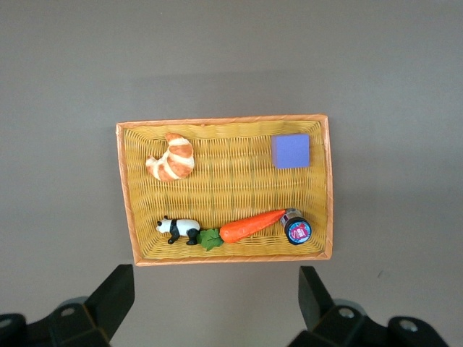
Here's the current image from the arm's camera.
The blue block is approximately seven centimetres in width.
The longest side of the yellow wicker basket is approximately forty centimetres.
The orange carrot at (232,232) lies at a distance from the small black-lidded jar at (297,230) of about thirteen centimetres.
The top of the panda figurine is four centimetres above the table.
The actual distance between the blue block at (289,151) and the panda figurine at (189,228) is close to twenty-five centimetres.
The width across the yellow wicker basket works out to twenty-eight centimetres.
